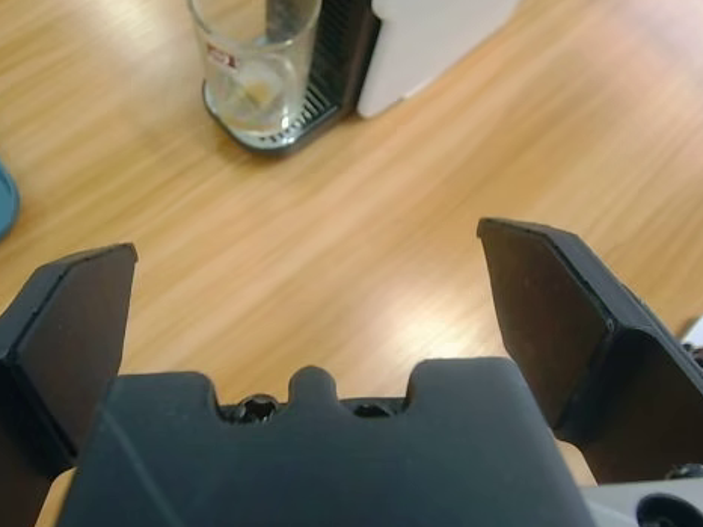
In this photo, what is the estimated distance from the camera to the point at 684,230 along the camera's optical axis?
373 millimetres

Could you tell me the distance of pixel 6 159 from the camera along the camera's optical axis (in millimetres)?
293

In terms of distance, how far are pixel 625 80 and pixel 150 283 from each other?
16.78 inches

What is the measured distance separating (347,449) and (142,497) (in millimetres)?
22

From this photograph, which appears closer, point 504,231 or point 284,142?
point 504,231

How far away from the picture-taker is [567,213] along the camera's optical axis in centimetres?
35.8

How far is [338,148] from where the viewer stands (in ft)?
1.12

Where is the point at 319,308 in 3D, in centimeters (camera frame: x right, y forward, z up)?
(-2.2, 30.0, -3.1)

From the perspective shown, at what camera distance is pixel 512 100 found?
38.5cm

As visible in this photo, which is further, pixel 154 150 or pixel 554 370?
pixel 154 150

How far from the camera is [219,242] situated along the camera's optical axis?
0.30 metres

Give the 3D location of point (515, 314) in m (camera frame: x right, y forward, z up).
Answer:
(0.039, 0.110, -0.012)

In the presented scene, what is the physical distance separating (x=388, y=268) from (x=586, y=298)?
23.3 centimetres

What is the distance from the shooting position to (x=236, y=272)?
29.8cm

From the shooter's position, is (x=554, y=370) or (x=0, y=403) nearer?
(x=0, y=403)

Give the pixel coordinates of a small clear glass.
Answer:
(254, 35)

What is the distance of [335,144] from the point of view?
1.125 ft

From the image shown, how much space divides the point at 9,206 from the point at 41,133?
0.195 ft
